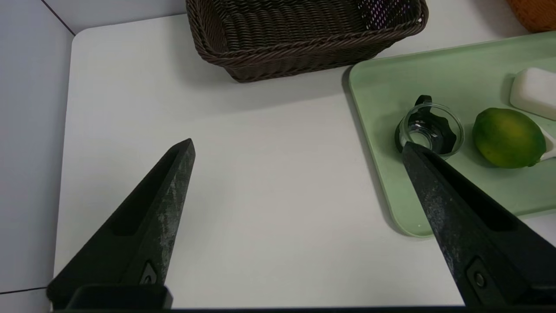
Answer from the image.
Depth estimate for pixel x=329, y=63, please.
42.4 cm.
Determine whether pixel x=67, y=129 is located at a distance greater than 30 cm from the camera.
Yes.
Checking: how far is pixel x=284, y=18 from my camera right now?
46.1 cm.
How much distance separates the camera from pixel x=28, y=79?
36.3 cm.
